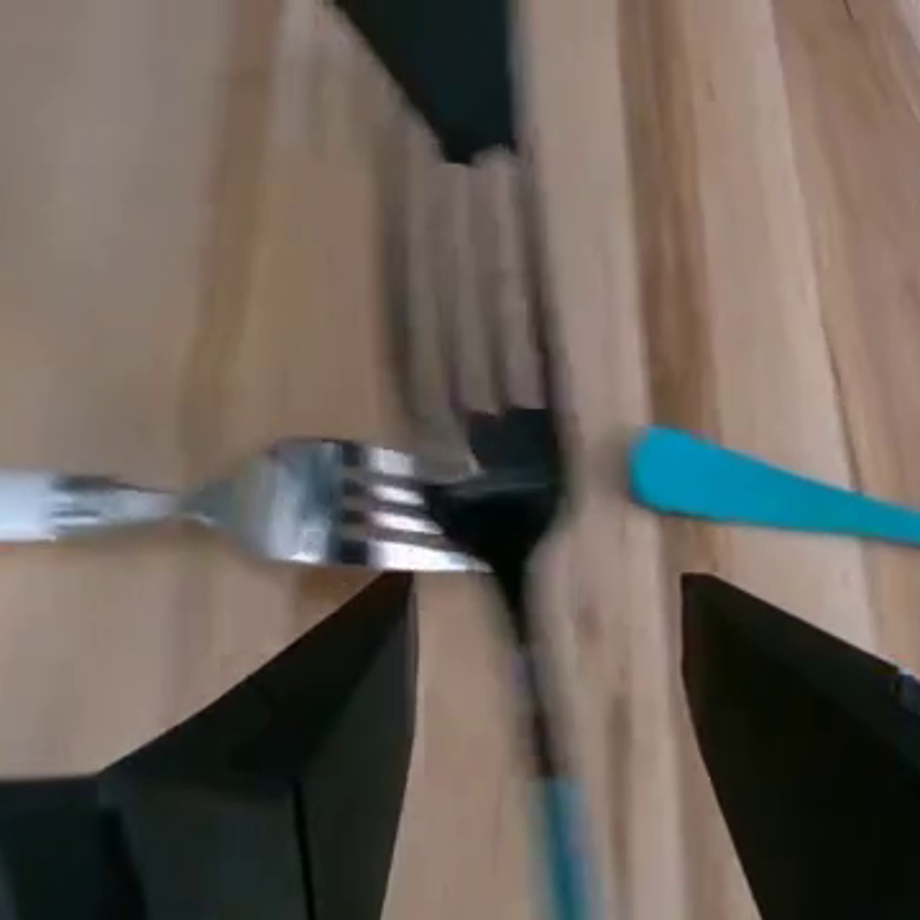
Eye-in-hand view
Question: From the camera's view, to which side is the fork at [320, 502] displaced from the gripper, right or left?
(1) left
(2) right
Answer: (1)

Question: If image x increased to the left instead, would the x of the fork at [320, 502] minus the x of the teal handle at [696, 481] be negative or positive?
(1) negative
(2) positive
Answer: (2)

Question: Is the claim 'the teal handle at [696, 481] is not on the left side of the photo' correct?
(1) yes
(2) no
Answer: (1)

